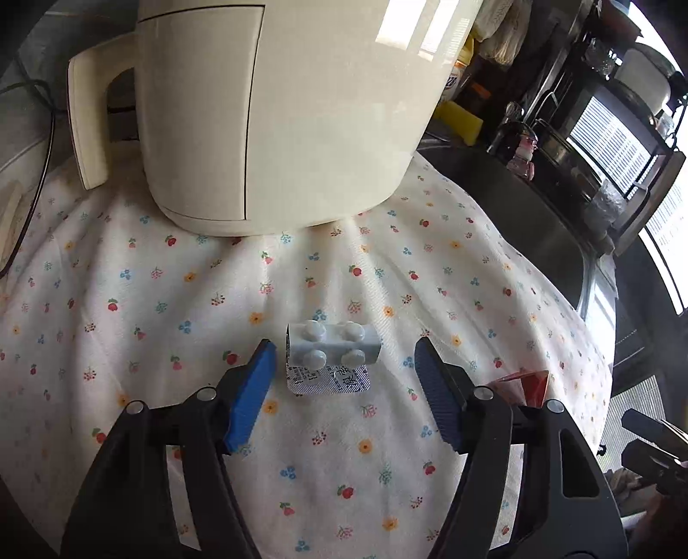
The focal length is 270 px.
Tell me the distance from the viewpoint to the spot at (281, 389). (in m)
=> 0.116
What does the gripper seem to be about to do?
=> Pick up a small item
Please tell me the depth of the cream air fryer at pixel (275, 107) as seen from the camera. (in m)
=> 0.091
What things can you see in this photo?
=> There is a cream appliance with a handle, a small silvery piece with raised bumps, a patterned cloth, a red object, a sink, a rack of kitchenware and the gripper's fingers.
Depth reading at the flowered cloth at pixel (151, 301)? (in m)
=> 0.118
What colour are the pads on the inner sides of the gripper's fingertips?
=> The pads are blue.
